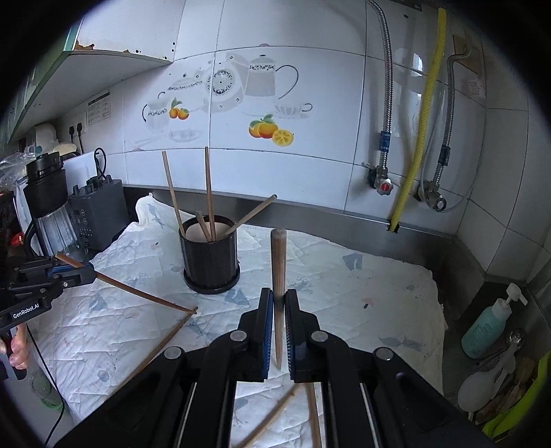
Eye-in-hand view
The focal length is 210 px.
Do you have the black holder in sight?
Yes
